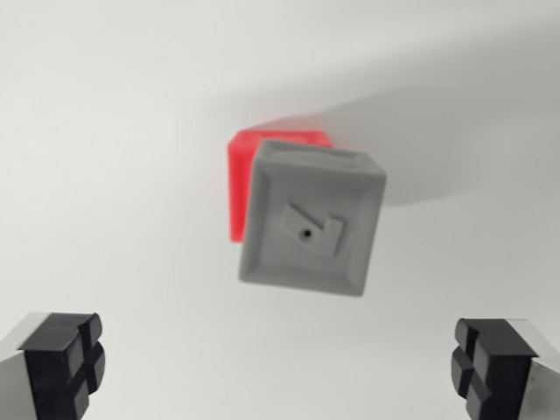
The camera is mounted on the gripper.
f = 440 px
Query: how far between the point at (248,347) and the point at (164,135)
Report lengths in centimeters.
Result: 16 centimeters.
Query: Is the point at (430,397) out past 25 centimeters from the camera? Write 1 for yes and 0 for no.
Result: 1
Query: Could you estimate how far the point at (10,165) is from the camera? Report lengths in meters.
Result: 0.28 meters.
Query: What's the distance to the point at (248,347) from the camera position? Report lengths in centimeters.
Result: 32 centimeters.
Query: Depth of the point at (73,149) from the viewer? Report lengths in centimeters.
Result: 28 centimeters.
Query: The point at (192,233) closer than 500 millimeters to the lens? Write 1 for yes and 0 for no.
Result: 1
